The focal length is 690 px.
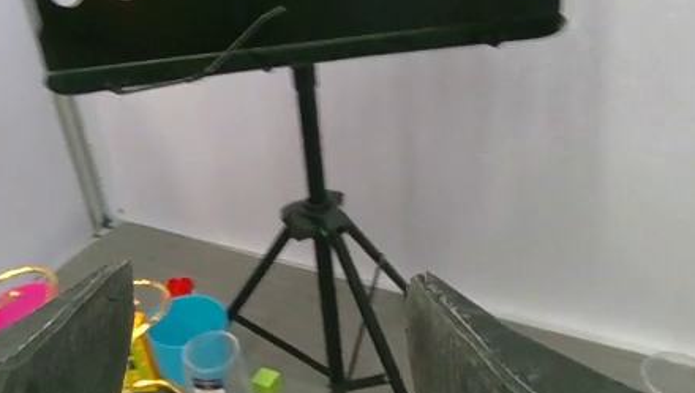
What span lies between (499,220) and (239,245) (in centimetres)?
42.9

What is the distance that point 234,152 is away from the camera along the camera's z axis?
999 mm

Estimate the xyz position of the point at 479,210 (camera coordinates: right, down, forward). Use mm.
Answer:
(160, 18, 867)

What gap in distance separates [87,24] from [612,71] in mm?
512

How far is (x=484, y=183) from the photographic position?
33.31 inches

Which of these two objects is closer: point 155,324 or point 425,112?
point 155,324

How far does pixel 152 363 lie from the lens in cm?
79.6

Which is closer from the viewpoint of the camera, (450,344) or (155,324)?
(450,344)

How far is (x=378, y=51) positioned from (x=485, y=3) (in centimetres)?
9.1

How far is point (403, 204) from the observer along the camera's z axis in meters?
0.910

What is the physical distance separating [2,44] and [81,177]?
26.6 cm

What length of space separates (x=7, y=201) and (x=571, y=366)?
3.586ft

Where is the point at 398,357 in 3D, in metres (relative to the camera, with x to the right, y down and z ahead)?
(0.060, 0.198, 0.846)

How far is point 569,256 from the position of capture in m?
0.843

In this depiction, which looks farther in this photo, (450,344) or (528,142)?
(528,142)

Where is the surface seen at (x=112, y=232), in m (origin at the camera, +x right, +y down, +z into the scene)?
(-0.406, 0.063, 1.145)

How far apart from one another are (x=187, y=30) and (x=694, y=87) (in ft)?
1.613

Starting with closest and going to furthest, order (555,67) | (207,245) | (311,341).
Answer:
(555,67) → (311,341) → (207,245)

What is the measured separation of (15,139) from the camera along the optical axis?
102.2 centimetres

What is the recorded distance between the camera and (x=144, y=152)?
3.557 ft

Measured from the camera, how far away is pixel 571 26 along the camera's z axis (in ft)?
2.351

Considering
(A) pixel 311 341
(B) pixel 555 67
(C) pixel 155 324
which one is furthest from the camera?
(A) pixel 311 341

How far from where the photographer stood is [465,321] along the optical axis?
0.111 meters
